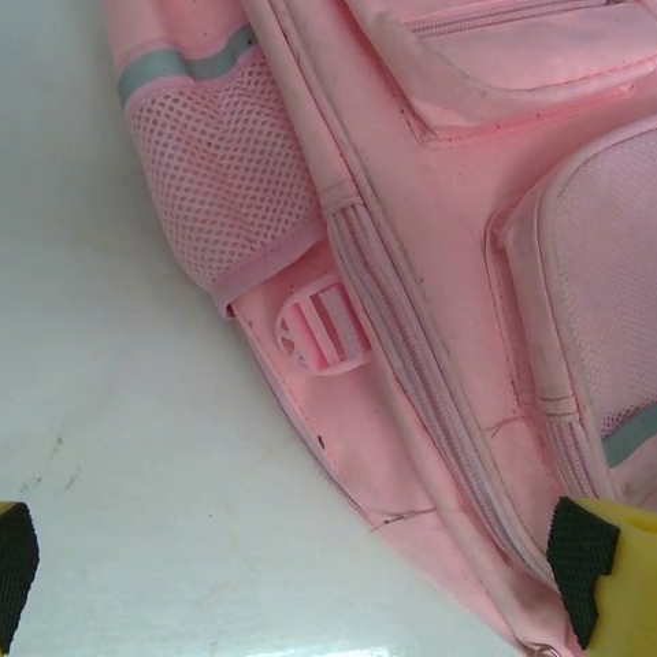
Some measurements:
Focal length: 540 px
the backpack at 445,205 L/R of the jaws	right
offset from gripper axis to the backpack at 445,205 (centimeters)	5 to the right, 3 up
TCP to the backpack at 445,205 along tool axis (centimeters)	11
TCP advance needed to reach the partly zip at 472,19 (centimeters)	14
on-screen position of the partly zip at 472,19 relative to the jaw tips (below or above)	above
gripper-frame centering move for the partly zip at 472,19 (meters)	0.06 to the right, 0.08 up
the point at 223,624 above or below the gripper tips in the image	below
